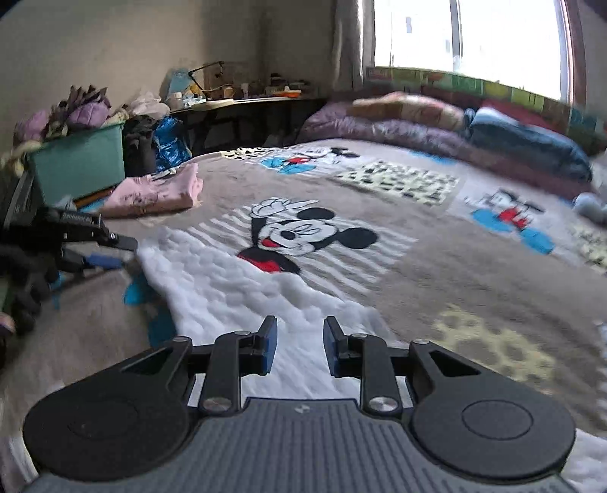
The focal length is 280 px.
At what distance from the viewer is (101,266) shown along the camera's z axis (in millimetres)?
303

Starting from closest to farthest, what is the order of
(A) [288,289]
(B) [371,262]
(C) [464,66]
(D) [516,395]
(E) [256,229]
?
(D) [516,395], (A) [288,289], (B) [371,262], (E) [256,229], (C) [464,66]

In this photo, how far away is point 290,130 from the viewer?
1.79 m

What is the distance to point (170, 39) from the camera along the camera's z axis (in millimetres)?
1239

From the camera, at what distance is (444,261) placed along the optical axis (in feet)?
1.08

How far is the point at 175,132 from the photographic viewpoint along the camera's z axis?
1.17 m

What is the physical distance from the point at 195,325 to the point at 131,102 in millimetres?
1396

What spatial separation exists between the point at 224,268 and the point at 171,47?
1785 millimetres

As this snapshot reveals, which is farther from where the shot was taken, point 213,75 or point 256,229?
point 213,75

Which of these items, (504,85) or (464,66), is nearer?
(504,85)

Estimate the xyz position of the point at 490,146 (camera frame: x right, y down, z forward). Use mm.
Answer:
(689, -398, 805)

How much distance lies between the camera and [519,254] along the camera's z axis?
33.7cm

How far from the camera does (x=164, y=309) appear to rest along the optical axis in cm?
25.5

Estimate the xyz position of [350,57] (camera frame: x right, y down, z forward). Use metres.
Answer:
(0.284, -1.125, 1.307)

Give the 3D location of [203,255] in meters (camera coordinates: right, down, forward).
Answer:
(-0.114, -0.002, 0.322)

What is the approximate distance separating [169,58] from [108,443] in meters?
1.94

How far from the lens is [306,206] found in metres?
0.49

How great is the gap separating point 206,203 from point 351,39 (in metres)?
1.40

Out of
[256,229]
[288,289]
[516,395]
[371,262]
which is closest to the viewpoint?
[516,395]

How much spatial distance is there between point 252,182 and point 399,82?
120.5 cm

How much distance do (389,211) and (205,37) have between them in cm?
183.5

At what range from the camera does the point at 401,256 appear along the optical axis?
0.34 meters
